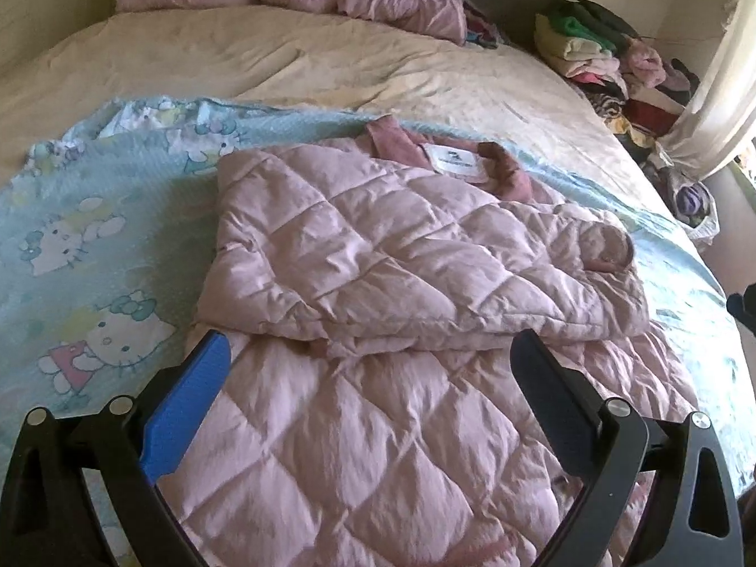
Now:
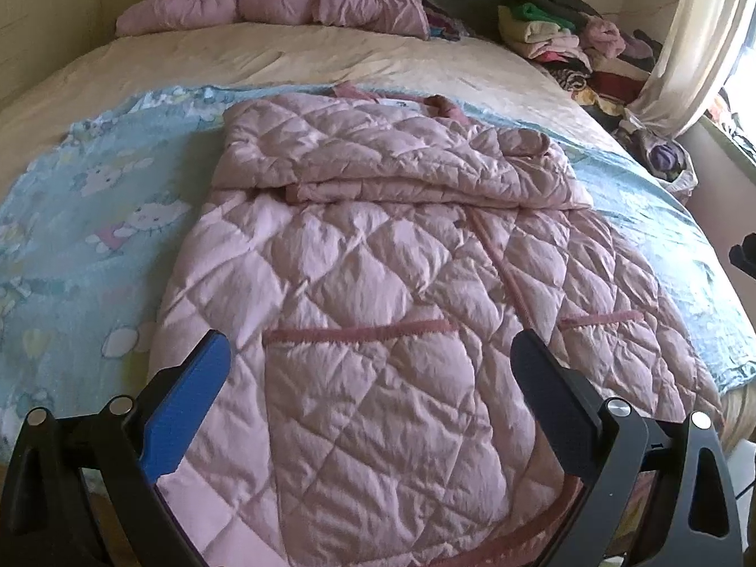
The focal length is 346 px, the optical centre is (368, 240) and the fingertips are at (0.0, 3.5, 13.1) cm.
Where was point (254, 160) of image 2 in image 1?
[262, 295]
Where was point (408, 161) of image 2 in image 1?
[491, 316]
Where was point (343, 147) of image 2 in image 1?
[402, 290]
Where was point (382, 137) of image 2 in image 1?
[454, 264]
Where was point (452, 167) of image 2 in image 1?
[540, 316]
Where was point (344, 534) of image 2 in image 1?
out of view
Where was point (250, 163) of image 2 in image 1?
[255, 300]
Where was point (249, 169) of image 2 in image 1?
[255, 313]
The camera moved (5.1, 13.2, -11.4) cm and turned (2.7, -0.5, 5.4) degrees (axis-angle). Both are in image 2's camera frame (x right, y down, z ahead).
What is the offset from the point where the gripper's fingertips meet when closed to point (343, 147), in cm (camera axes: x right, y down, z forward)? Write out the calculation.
In image 1: (402, 290)
Lens distortion: small
Without the rotation = (402, 290) rotated by (-2.7, 0.5, -5.4) degrees = (411, 303)
Shift in y = 303 − 147 = 156 px
Pixels from centre = 303 − 240 = 63 px
Depth = (focal length × move down − pixels from centre × move ahead) / shift = (346 × 13.2 − 63 × (-11.4)) / 156 = (4567.2 − (-718.2)) / 156 = 5285.4 / 156 = 33.9 cm
Right of the camera ≈ -2.5 cm
Down from the camera ≈ -9.3 cm
Offset = (right, down, depth) − fingertips = (-2.5, -9.3, 33.9) − (0.0, 3.5, 13.1) = (-2.5, -12.8, 20.8) cm
Would closing now pinch that exact spot? no
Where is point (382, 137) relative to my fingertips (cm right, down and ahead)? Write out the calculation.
In image 1: (454, 264)
Lens distortion: small
Without the rotation = (454, 264) rotated by (-2.7, 0.5, -5.4) degrees = (460, 272)
Shift in y = 272 − 137 = 135 px
Pixels from centre = 272 − 240 = 32 px
Depth = (focal length × move down − pixels from centre × move ahead) / shift = (346 × 13.2 − 32 × (-11.4)) / 135 = (4567.2 − (-364.8)) / 135 = 4932 / 135 = 36.5 cm
Right of the camera ≈ 1.5 cm
Down from the camera ≈ -11.2 cm
Offset = (right, down, depth) − fingertips = (1.5, -11.2, 36.5) − (0.0, 3.5, 13.1) = (1.5, -14.7, 23.4) cm
Would closing now pinch that exact spot? no
